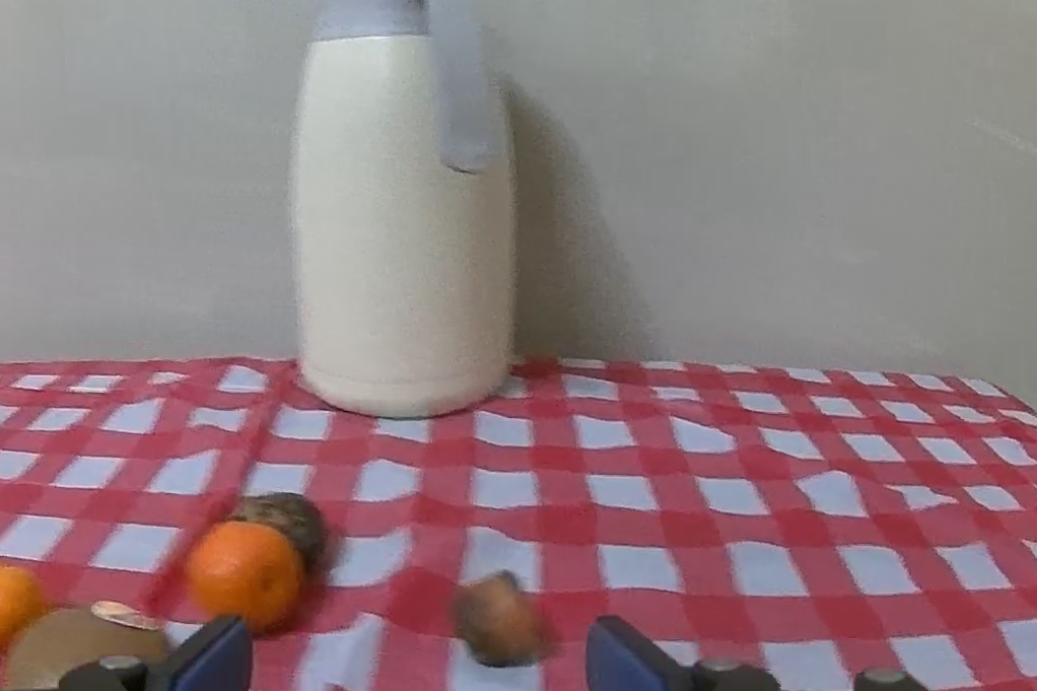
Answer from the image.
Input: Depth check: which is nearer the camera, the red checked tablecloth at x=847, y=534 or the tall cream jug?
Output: red checked tablecloth
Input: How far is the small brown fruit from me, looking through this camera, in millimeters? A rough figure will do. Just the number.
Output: 232
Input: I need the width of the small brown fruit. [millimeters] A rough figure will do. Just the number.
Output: 27
